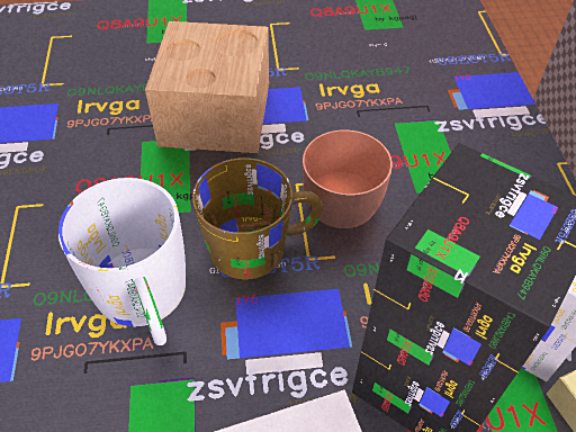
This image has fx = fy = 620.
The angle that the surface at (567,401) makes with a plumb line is 0 deg.
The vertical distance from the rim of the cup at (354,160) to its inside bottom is 52mm.
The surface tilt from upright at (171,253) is 1 deg.
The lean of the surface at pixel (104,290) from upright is 2 deg.
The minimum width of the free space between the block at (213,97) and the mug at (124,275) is 128mm.
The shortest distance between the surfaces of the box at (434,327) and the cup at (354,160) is 93mm.
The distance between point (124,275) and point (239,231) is 153mm.
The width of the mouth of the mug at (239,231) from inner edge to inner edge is 81mm.
